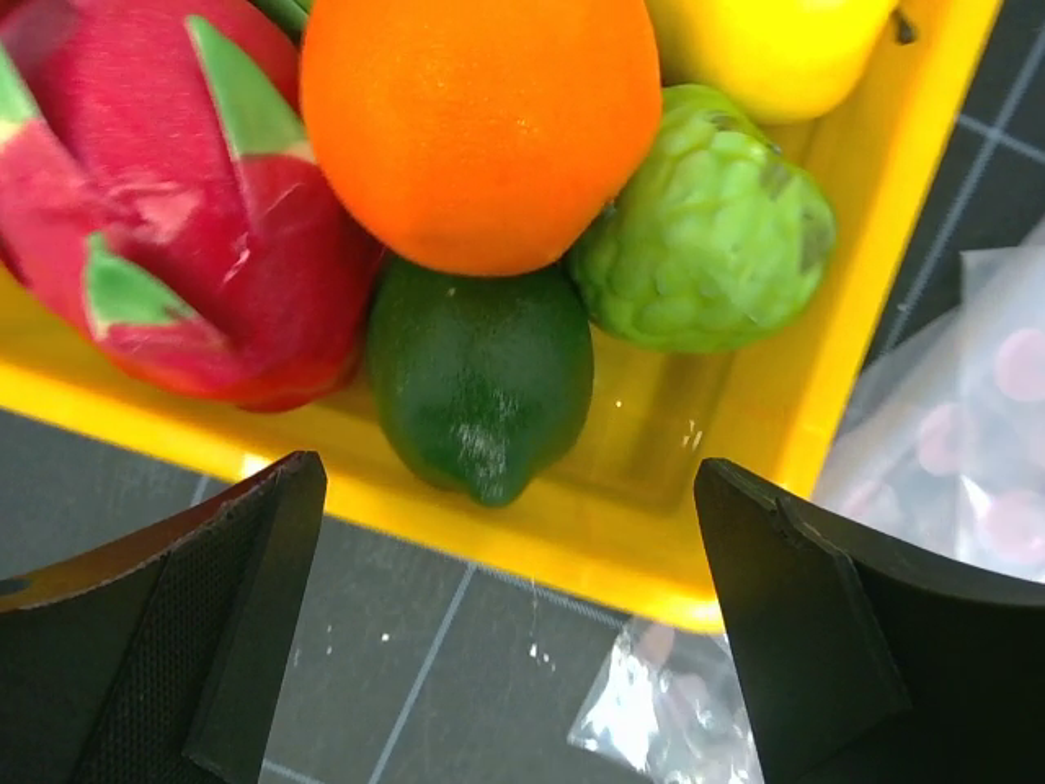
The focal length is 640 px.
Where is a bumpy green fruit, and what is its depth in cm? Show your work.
Pixel: (706, 257)
Opposite edges: (648, 346), (769, 141)
Size in pixels = √((769 - 648)² + (346 - 141)²) = 238 px
Real size ≈ 5.9 cm
Depth = focal length × real size / size in pixels = 640 × 5.9 / 238 = 15.9 cm
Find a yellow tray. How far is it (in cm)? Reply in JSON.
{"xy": [604, 531], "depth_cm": 19.8}
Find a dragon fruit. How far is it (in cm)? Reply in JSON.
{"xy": [172, 219], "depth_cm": 13.4}
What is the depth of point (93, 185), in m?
0.13
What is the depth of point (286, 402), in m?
0.18
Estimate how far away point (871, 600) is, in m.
0.08
